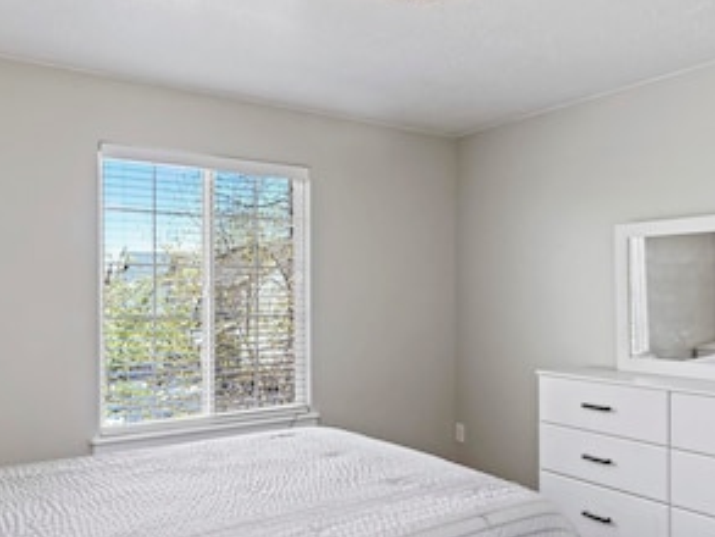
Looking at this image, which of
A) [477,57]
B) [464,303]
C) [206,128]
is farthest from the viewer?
[464,303]

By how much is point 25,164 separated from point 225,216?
1056 mm

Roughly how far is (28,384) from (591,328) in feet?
9.63

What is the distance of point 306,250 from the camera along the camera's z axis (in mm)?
4123

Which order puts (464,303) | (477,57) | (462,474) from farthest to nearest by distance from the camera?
(464,303) → (477,57) → (462,474)

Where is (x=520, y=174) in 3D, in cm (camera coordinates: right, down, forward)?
(103, -59, 429)

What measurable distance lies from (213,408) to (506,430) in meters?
1.85

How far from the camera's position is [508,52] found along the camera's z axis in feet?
10.3

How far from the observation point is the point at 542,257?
4.13m

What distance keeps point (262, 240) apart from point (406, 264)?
103 cm

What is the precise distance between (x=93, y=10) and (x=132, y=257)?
1.30m

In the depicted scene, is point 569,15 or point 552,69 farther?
point 552,69

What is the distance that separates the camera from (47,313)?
129 inches

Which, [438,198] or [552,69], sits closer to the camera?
[552,69]

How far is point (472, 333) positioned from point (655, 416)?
1692mm

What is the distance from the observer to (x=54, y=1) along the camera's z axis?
261 cm

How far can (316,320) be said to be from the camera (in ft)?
13.5

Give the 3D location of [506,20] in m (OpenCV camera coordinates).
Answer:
(0.60, -1.00, 2.76)

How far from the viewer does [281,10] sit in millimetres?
2682

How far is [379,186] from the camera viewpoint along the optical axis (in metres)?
4.41

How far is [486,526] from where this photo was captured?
6.65 ft

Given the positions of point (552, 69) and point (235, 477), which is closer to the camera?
point (235, 477)

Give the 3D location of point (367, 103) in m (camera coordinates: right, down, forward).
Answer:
(0.06, -0.95, 3.96)
